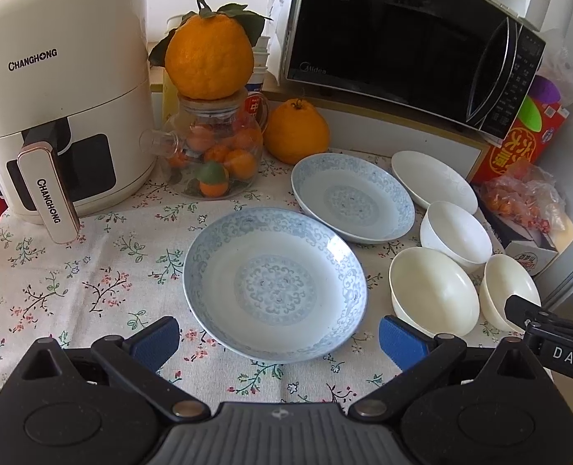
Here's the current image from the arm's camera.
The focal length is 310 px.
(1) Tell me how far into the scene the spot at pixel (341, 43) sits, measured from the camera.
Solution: Roughly 38.1 cm.
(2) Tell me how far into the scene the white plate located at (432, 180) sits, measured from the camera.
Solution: Roughly 52.9 cm.
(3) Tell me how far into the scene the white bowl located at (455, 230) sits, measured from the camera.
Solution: Roughly 40.8 cm.
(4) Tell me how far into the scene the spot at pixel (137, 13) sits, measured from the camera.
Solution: Roughly 23.2 cm.
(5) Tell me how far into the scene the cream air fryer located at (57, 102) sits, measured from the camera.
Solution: Roughly 21.5 cm.
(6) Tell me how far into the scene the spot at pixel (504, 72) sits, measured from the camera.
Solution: Roughly 38.4 cm.
